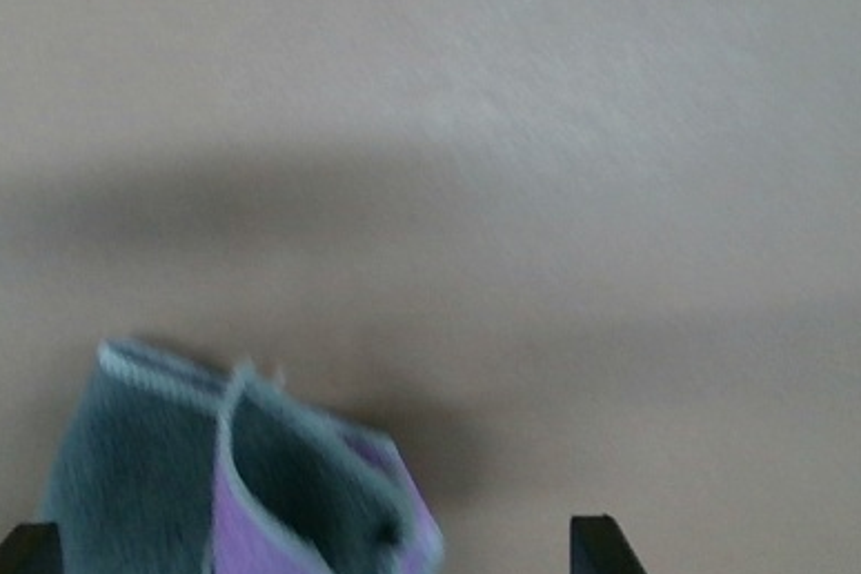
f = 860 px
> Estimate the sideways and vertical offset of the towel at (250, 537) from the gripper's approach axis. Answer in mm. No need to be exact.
left 22 millimetres and down 33 millimetres
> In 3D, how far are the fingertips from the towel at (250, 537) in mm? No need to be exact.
approx 74 millimetres
